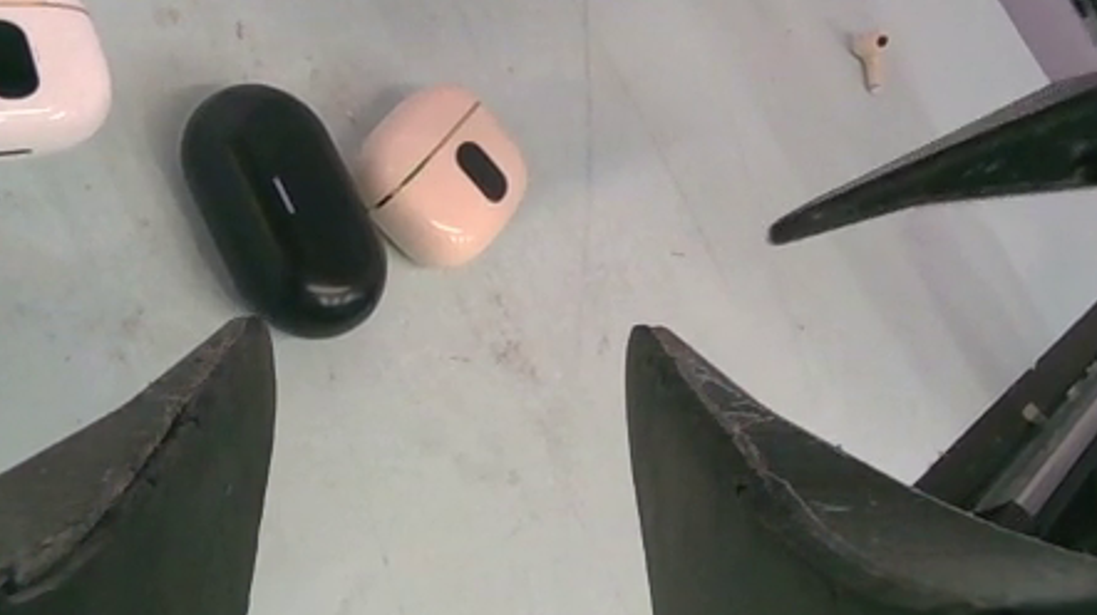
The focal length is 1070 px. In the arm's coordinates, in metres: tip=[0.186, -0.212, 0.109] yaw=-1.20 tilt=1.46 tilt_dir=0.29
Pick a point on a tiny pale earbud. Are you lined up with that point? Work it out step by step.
Tiny pale earbud: at (867, 45)
Where the gripper would land if lowered vertically: (156, 528)
Offset right in the image ≈ 0.318 m
Offset up in the image ≈ 0.285 m
Image right, in the arm's axes = (cos(yaw), sin(yaw)) = (cos(-1.20), sin(-1.20)) = (0.362, -0.932)
Image up, in the arm's axes = (-sin(yaw), cos(yaw)) = (0.932, 0.362)
Move = offset right * image right + offset up * image up = 0.318 * (0.362, -0.932) + 0.285 * (0.932, 0.362) = (0.381, -0.193) m
Goal = tip + move = (0.186, -0.212) + (0.381, -0.193) = (0.567, -0.405) m
Distance to move = sqrt(0.381^2 + (-0.193)^2) = 0.427 m
Lined up (within 0.02 m)? 0.427 >= 0.02, so no
